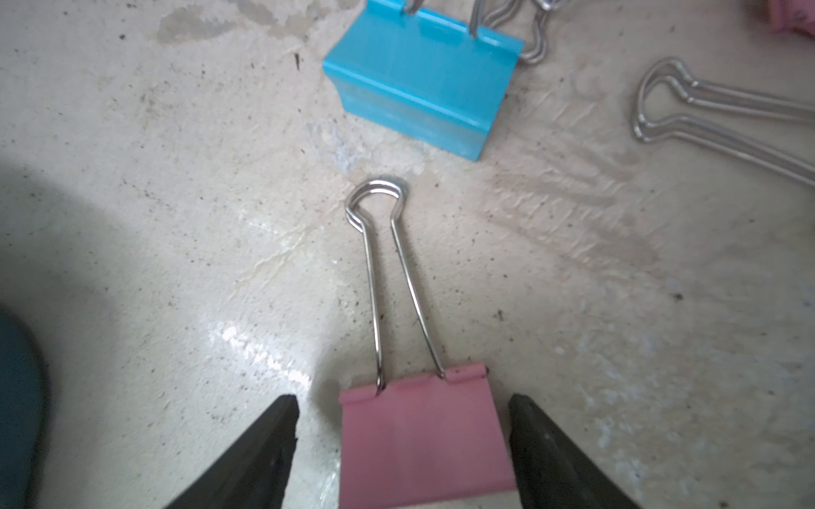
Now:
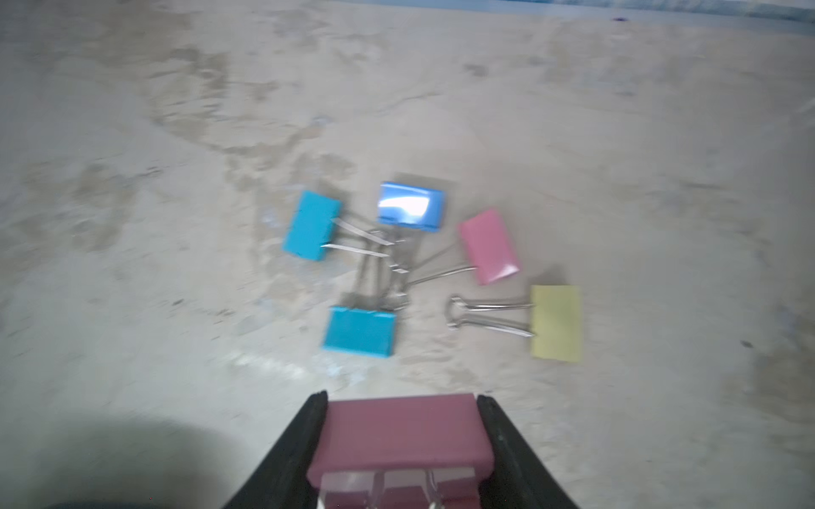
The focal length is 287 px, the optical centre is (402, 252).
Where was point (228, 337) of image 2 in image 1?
[146, 40]
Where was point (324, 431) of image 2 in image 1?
on the gripper
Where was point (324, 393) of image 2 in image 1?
on the gripper
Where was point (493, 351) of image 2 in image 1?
[719, 216]
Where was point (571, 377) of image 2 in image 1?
out of view
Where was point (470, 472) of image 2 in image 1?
moved
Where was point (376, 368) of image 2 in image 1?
[434, 180]
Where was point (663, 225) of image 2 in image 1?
out of view
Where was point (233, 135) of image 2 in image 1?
out of view
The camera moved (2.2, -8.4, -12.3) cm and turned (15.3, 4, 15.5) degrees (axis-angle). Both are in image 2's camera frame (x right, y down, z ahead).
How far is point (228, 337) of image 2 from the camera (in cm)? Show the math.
Same point in image 1: (146, 40)
Lens distortion: small, but non-square pixels can throw off triangulation
Depth by eye ~ 24.4 cm
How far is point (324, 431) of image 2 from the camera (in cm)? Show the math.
Same point in image 1: it moves with the camera, so can't triangulate
Depth by eye ~ 7.7 cm
